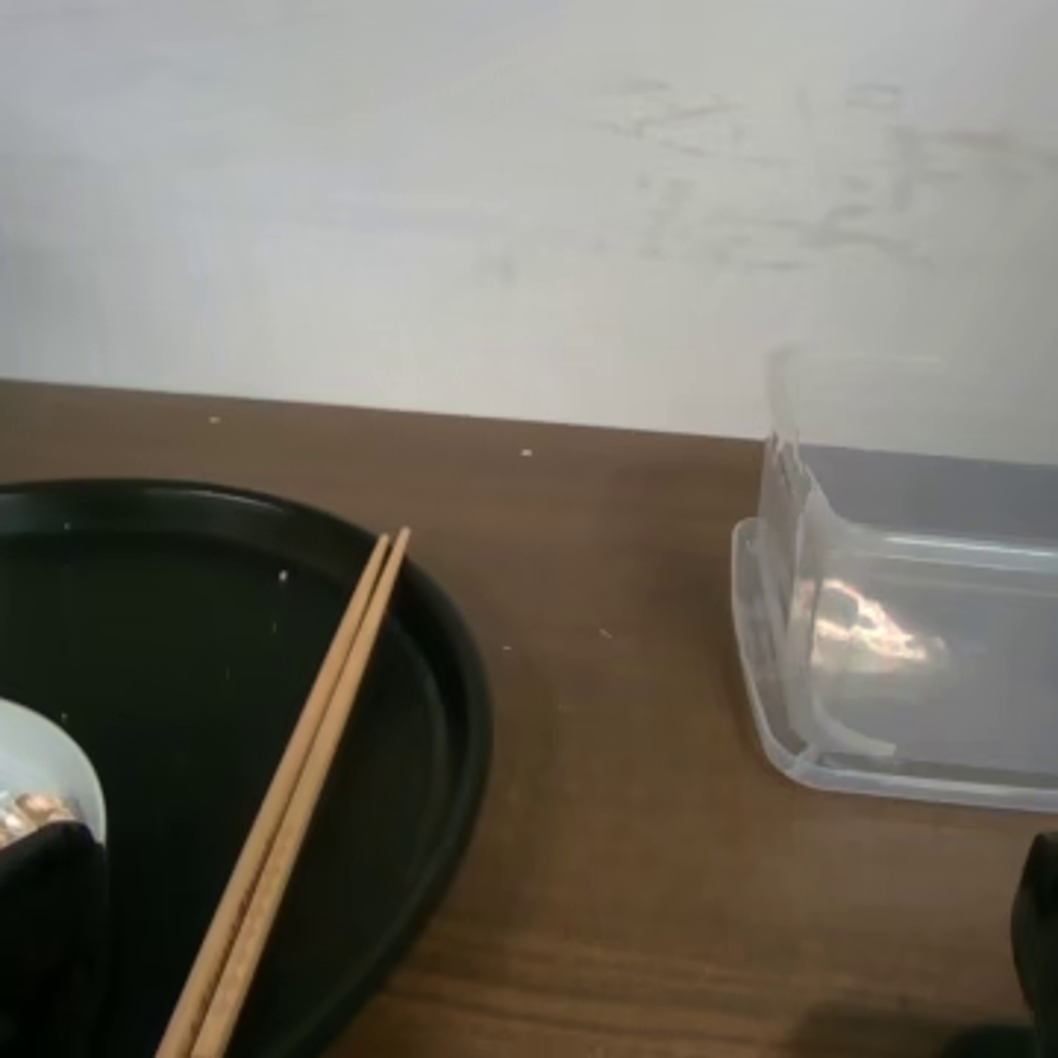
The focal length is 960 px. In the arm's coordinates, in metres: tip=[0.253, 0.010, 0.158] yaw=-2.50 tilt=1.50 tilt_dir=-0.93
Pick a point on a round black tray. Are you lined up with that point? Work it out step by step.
Round black tray: pixel (148, 615)
Going straight down, the gripper lands: below the image
Offset right in the image ≈ -0.172 m
Offset up in the image ≈ 0.277 m
Image right, in the arm's axes = (cos(yaw), sin(yaw)) = (cos(-2.50), sin(-2.50)) = (-0.801, -0.598)
Image up, in the arm's axes = (-sin(yaw), cos(yaw)) = (0.598, -0.801)
Move = offset right * image right + offset up * image up = -0.172 * (-0.801, -0.598) + 0.277 * (0.598, -0.801) = (0.303, -0.119) m
New position = tip + move = (0.253, 0.010) + (0.303, -0.119) = (0.556, -0.109) m
Distance to move = sqrt(0.303^2 + (-0.119)^2) = 0.326 m
Lined up (within 0.02 m)? 0.326 >= 0.02, so no
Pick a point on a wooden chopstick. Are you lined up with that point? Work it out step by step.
Wooden chopstick: pixel (201, 983)
Going straight down, the gripper lands: below the image
Offset right in the image ≈ -0.088 m
Offset up in the image ≈ 0.097 m
Image right, in the arm's axes = (cos(yaw), sin(yaw)) = (cos(-2.50), sin(-2.50)) = (-0.801, -0.598)
Image up, in the arm's axes = (-sin(yaw), cos(yaw)) = (0.598, -0.801)
Move = offset right * image right + offset up * image up = -0.088 * (-0.801, -0.598) + 0.097 * (0.598, -0.801) = (0.128, -0.025) m
New position = tip + move = (0.253, 0.010) + (0.128, -0.025) = (0.381, -0.015) m
Distance to move = sqrt(0.128^2 + (-0.025)^2) = 0.130 m
Lined up (within 0.02 m)? 0.130 >= 0.02, so no
